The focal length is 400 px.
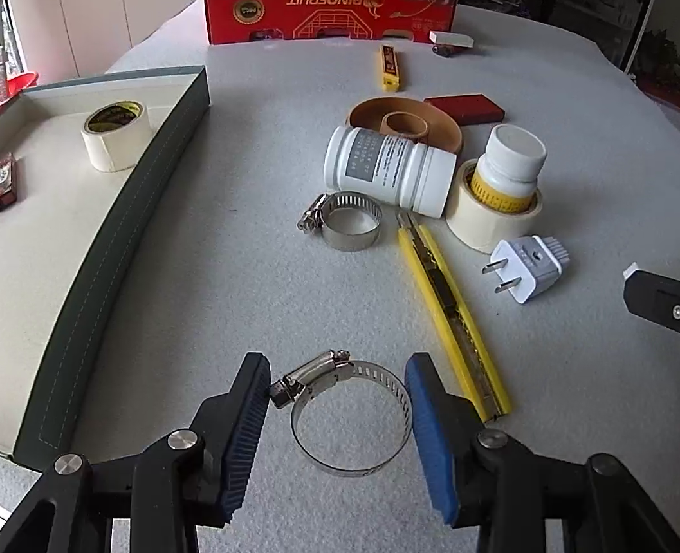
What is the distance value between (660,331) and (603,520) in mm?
202

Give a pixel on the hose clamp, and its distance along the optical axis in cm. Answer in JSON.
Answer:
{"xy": [353, 418], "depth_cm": 15.3}

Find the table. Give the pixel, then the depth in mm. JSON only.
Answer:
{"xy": [572, 135], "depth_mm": 309}

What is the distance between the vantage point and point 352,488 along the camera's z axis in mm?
135

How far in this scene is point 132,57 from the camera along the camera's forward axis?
1.193 ft

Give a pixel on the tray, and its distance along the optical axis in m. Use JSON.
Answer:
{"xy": [121, 238], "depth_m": 0.175}

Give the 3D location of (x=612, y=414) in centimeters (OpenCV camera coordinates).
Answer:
(13.5, 7.0, 15.4)

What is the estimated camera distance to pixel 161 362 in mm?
160

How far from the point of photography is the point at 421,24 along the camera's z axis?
15.43 inches

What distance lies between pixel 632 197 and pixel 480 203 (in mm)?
191

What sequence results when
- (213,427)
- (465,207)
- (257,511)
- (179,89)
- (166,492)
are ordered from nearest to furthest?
1. (166,492)
2. (213,427)
3. (257,511)
4. (465,207)
5. (179,89)

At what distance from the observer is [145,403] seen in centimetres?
14.8

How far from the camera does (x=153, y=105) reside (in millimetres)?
283

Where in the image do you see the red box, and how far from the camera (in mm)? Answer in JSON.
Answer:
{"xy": [330, 6], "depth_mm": 363}

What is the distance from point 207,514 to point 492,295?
6.75 inches

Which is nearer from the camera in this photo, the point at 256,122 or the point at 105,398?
the point at 105,398

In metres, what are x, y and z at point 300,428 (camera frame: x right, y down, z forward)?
(-0.015, 0.060, 0.149)

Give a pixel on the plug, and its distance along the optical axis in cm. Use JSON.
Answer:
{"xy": [530, 268], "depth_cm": 18.2}

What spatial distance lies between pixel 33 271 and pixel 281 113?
210mm

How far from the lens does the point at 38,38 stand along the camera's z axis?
3.287 ft

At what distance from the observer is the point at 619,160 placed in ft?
0.968

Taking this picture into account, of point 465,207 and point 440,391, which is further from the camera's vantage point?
point 465,207

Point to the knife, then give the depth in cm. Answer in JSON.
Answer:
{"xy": [453, 312], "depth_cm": 18.0}
